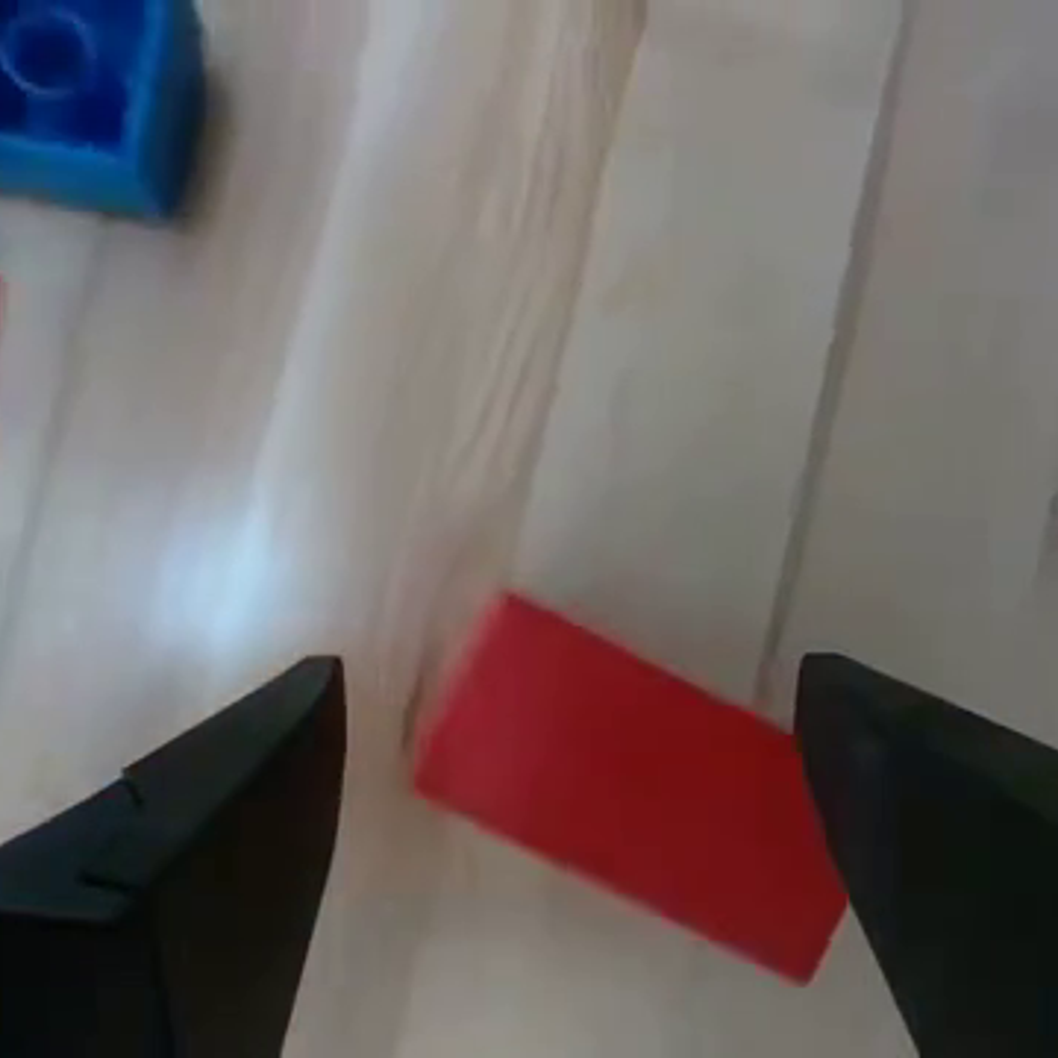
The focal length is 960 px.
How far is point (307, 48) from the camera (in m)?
0.155
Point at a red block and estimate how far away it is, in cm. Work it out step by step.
Location: (630, 780)
Edge pixels: (599, 886), (698, 689)
Span in the image = sqrt((698 - 599)^2 + (886 - 689)^2) = 220 px
Actual span ≈ 2.9 cm
Depth = focal length * actual span / span in the image = 960 * 2.9 / 220 = 12.7 cm
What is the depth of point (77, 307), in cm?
15.1
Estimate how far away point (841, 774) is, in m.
0.096
